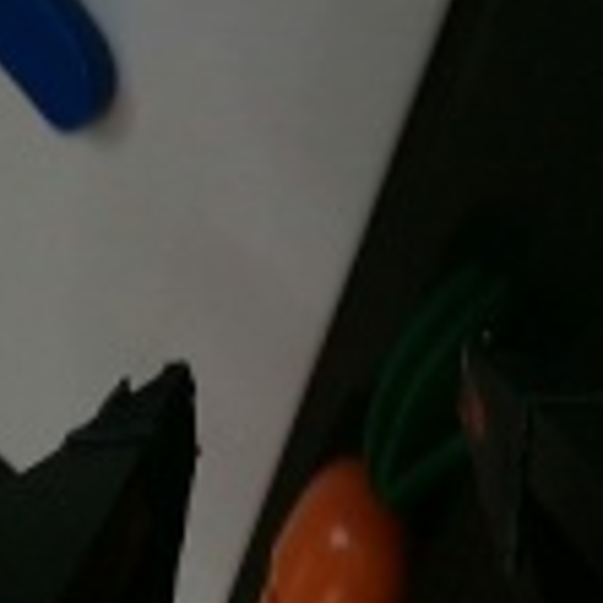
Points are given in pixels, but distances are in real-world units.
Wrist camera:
- Let me check the distance from the spot at (x=57, y=486) to the spot at (x=143, y=116). Tell me briefly.
- About 0.168 meters, straight-line.
- Depth estimate for the spot at (x=323, y=187), please. Tell me briefly.
- Looks like 0.238 meters.
- Depth estimate for the spot at (x=448, y=323), please. Answer in a sentence.
- That's 0.221 meters.
- Which of these is closer to the viewer: the spot at (x=350, y=40) or the spot at (x=57, y=486)? Answer in a sentence.
- Pretty sure it's the spot at (x=57, y=486).
- What is the direct line distance between the spot at (x=448, y=323) and the spot at (x=323, y=187)? Answer in a sentence.
- It's about 0.046 meters.
